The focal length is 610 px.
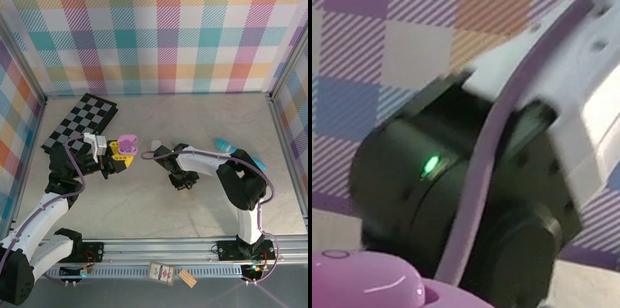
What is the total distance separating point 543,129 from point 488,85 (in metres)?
0.040

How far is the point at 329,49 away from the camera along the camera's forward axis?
80.3 cm

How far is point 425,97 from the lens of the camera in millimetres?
249

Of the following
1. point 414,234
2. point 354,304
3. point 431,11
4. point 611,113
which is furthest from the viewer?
point 431,11

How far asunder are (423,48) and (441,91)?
1.815ft

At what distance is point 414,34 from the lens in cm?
78.5

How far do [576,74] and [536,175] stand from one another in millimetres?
42

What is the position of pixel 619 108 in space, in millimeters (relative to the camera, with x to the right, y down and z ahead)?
(57, -17, 240)

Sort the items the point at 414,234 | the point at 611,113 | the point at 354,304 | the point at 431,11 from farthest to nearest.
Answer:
the point at 431,11, the point at 611,113, the point at 414,234, the point at 354,304

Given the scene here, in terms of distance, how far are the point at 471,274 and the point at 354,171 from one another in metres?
0.071

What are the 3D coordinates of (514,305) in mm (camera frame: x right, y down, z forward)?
(16, 53, 215)

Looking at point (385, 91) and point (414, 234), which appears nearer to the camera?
point (414, 234)

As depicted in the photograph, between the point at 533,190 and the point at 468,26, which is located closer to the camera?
the point at 533,190

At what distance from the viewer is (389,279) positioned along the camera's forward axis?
0.083 metres

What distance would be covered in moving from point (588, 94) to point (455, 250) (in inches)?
2.94

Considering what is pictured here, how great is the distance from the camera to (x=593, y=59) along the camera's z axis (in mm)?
235

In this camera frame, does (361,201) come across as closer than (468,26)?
Yes

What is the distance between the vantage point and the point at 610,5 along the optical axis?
253mm

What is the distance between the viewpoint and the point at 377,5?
2.547 feet

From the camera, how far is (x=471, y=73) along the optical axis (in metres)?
0.253

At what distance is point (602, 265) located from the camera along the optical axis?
33.64 inches

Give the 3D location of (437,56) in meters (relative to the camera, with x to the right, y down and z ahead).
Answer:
(-0.039, -0.127, 0.791)

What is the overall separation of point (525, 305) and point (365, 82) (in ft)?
2.073
